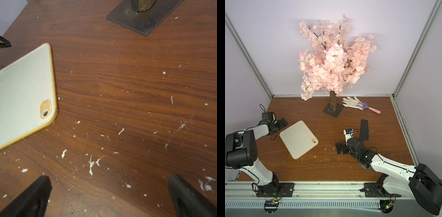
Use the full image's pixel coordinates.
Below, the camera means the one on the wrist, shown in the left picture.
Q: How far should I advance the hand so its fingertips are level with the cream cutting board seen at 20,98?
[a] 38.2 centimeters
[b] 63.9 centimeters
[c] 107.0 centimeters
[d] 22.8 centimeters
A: d
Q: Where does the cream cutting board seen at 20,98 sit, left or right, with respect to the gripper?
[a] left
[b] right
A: a
